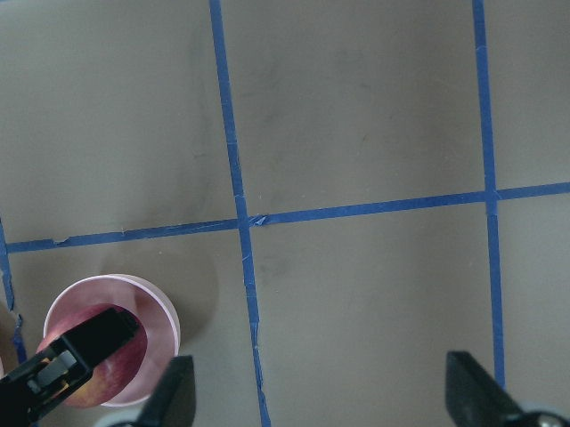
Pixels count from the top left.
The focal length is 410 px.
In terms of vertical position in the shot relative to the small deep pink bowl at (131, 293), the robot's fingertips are further down.
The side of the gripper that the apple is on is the left.
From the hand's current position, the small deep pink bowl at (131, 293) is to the left.
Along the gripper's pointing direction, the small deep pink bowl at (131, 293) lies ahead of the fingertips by 228 millimeters.
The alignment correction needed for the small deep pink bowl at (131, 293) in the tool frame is 162 millimeters to the left and 41 millimeters down.
